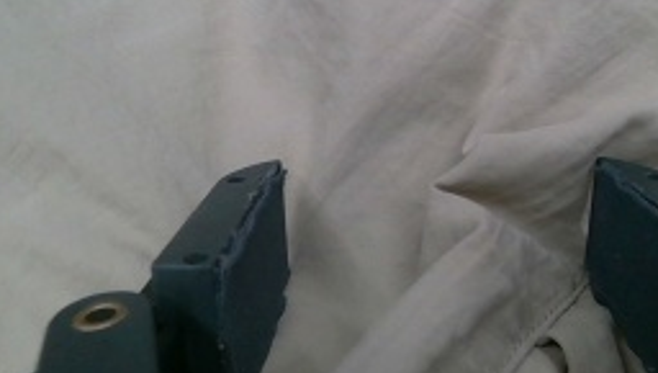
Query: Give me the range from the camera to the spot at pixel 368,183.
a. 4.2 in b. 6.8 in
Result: a. 4.2 in
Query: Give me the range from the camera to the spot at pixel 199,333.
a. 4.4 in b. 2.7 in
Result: b. 2.7 in
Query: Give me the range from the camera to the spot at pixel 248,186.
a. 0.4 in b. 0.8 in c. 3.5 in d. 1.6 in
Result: c. 3.5 in
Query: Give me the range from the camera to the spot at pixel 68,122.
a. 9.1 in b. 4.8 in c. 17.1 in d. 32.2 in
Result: b. 4.8 in
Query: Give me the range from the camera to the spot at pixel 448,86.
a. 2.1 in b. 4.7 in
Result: b. 4.7 in
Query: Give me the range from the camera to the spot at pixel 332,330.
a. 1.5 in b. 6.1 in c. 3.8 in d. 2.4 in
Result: c. 3.8 in
